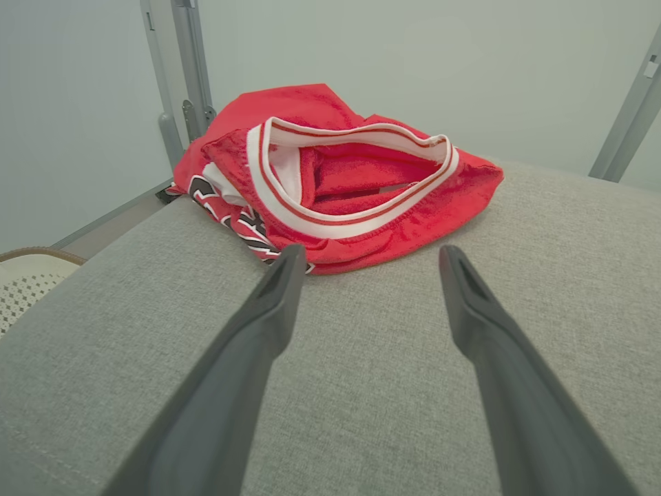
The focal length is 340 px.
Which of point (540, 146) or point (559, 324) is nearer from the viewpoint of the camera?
point (559, 324)

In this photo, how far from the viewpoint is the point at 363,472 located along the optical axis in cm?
15.6

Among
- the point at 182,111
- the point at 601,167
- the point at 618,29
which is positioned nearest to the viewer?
the point at 618,29

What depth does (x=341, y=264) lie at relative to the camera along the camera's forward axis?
0.785 ft

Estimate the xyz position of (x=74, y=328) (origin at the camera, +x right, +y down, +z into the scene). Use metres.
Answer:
(-0.155, 0.049, 0.215)

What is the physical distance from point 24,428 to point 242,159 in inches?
7.26

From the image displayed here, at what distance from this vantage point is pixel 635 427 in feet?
0.52

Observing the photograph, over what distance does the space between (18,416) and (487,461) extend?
234mm

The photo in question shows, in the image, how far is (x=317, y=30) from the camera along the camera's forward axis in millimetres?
648

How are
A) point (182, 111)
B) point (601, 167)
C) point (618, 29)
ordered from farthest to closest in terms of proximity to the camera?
point (182, 111) → point (601, 167) → point (618, 29)

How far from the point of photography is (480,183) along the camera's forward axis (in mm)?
267

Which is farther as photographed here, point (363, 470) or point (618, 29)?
point (618, 29)

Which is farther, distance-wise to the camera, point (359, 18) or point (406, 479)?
point (359, 18)

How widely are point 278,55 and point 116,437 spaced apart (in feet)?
2.43

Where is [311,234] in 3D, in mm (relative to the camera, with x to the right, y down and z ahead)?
(-12, -10, 236)

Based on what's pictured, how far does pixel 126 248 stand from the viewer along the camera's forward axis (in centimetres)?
27.2

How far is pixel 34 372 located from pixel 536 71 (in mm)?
755

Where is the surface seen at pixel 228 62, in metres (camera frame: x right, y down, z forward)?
(-0.230, -0.423, 0.765)

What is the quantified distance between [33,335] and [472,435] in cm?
25.8

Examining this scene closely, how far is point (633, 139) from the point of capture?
1.860ft

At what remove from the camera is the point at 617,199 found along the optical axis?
32.9 centimetres

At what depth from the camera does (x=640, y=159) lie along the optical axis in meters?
0.58

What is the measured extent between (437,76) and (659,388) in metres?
0.61
